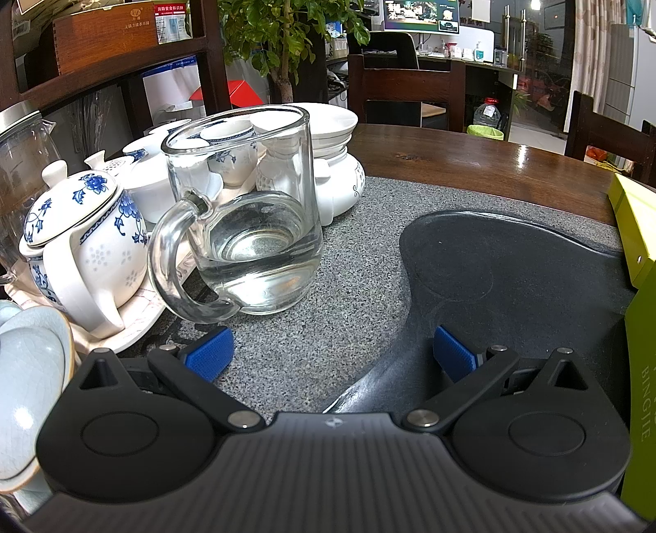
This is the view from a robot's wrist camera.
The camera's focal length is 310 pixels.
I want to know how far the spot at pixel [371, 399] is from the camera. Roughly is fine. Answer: 13 cm.
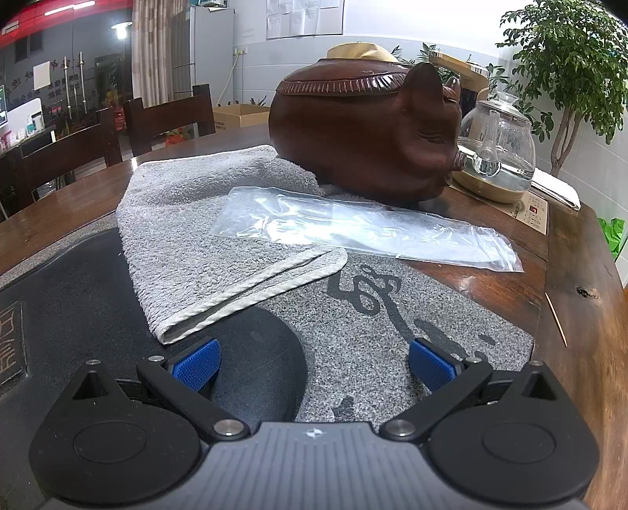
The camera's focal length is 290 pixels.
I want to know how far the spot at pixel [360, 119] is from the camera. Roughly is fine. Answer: 21 cm.
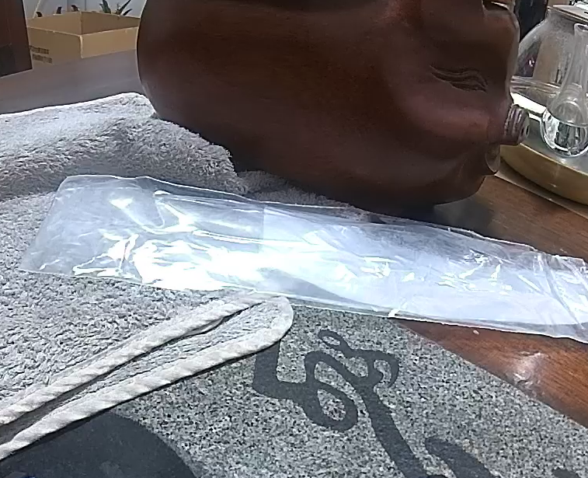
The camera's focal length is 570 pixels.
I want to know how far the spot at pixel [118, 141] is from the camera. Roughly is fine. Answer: 26 cm.
